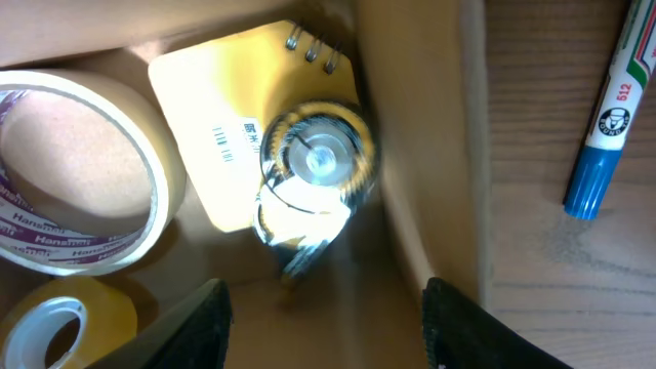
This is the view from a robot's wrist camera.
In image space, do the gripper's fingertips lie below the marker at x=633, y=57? yes
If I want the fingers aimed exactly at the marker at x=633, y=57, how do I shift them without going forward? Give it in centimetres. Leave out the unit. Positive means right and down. (13.7, -6.1)
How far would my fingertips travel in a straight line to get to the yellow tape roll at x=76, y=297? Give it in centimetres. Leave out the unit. 11.8
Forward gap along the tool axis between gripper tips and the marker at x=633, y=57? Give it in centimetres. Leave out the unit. 8.5
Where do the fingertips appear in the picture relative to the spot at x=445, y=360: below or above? above
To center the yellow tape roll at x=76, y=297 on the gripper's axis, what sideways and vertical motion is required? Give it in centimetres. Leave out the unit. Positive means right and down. (-10.7, 3.3)
